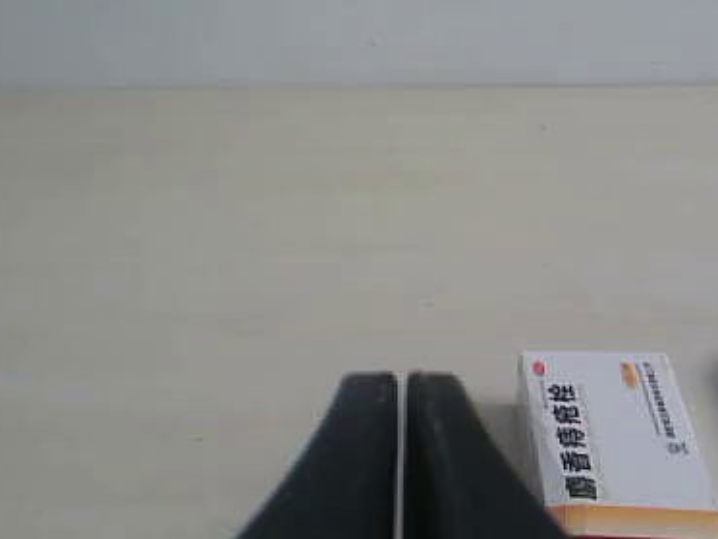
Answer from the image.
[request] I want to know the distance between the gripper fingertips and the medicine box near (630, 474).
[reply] The medicine box near (630, 474) is 7.8 in away.
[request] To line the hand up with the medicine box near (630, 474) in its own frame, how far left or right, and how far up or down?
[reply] Move the gripper 2.8 in to the right and 4.5 in down.
